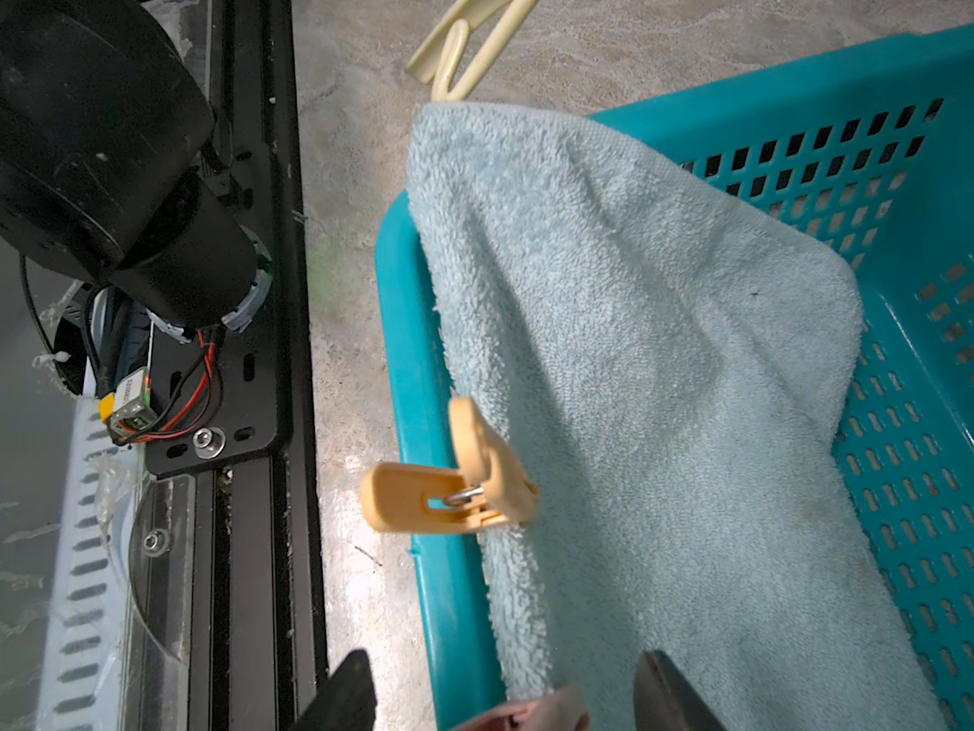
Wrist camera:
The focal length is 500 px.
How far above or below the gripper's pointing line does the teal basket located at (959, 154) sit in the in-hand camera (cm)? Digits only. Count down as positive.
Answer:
-7.9
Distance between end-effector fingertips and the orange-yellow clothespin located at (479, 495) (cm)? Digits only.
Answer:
3.6
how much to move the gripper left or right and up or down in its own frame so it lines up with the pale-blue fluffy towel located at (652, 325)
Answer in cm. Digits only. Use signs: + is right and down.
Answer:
5.3, -3.1
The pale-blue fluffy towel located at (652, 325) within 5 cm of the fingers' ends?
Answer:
No.
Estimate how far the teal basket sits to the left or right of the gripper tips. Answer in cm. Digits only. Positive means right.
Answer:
18.5
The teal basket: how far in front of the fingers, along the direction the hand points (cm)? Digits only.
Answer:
16.0
